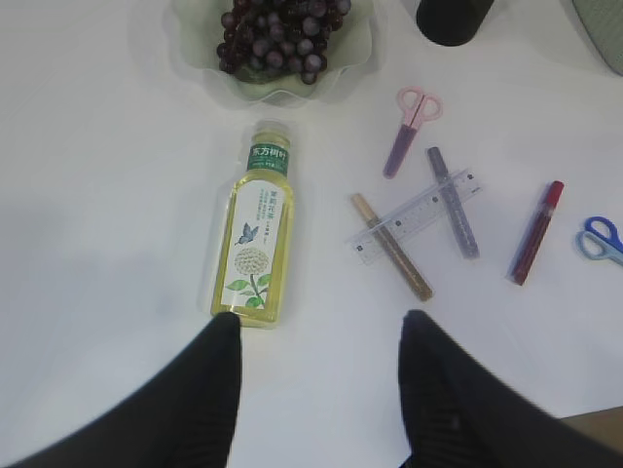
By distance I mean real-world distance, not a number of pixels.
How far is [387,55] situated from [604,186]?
0.29 m

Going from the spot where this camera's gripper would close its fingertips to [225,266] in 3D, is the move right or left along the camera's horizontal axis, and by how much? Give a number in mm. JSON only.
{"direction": "left", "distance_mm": 78}

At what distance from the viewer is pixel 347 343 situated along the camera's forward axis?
18.18 inches

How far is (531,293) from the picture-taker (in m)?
0.49

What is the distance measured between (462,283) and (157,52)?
0.42m

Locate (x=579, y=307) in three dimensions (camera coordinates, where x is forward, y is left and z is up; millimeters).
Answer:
(494, -274, -91)

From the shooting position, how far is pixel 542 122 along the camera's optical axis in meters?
0.57

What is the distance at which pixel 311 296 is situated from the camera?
0.47 metres

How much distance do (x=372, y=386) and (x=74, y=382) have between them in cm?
26.9

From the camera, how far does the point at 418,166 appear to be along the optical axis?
0.53 m

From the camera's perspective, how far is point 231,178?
510 mm

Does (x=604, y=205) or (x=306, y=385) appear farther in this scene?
(x=604, y=205)

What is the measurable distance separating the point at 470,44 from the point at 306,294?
1.234ft

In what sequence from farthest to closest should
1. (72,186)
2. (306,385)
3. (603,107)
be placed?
(603,107) > (72,186) > (306,385)

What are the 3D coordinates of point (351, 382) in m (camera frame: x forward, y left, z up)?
(0.450, -0.037, -0.154)

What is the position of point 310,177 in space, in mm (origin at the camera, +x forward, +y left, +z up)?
(518, 2, 44)

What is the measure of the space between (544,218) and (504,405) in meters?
0.49

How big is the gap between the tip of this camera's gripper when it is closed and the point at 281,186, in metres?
0.34

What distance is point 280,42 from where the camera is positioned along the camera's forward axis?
0.52m

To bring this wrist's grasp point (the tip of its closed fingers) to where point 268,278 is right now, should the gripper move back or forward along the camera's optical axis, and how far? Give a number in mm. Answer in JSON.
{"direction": "forward", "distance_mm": 295}

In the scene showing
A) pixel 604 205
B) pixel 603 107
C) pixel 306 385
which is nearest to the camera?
pixel 306 385

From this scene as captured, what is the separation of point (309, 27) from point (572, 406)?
455mm

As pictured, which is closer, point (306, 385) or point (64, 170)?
point (306, 385)

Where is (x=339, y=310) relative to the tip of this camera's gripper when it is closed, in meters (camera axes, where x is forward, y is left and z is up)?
(0.351, -0.025, -0.059)

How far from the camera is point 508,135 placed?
0.56m

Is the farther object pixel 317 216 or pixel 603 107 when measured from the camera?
pixel 603 107

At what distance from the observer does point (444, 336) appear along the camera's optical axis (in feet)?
0.34
